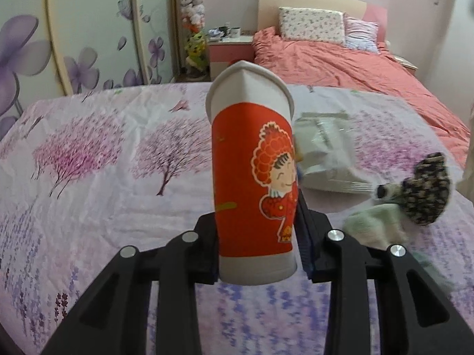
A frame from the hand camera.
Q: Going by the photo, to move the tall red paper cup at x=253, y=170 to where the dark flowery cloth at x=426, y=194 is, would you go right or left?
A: Right.
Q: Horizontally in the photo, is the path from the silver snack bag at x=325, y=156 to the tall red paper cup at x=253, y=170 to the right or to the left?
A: Left.
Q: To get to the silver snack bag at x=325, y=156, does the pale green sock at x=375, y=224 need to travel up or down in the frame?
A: Up.
